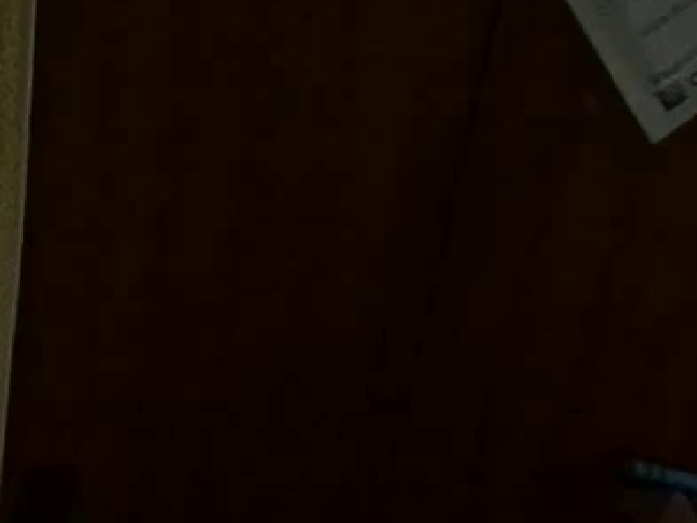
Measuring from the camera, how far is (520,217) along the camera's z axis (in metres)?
0.509

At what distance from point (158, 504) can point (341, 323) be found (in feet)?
0.362

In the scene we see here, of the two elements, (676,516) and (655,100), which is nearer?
(655,100)

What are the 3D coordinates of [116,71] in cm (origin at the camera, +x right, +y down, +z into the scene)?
(-8.2, -6.7, 45.6)

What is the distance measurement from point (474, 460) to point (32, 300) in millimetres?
196

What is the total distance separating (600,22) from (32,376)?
0.249m

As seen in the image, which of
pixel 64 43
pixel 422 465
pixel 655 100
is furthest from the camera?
pixel 422 465

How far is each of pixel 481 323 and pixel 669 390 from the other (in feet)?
0.289

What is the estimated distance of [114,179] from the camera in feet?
1.551

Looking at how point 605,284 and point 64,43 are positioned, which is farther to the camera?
point 605,284

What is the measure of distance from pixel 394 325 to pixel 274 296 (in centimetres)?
5.0

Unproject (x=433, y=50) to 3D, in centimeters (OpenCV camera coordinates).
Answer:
(2.9, -7.5, 47.5)

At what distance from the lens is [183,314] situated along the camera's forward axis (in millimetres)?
501

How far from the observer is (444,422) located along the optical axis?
54.1cm

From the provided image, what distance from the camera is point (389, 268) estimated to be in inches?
19.99

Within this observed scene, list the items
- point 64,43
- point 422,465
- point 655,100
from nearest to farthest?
point 64,43 < point 655,100 < point 422,465

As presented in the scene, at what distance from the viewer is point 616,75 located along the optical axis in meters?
0.489

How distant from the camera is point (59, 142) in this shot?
0.463 m

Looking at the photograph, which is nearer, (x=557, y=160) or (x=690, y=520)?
(x=557, y=160)

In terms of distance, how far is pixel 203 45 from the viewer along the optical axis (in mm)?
459

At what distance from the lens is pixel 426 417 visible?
538 mm

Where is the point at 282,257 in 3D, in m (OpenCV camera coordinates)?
(-0.026, -0.001, 0.498)
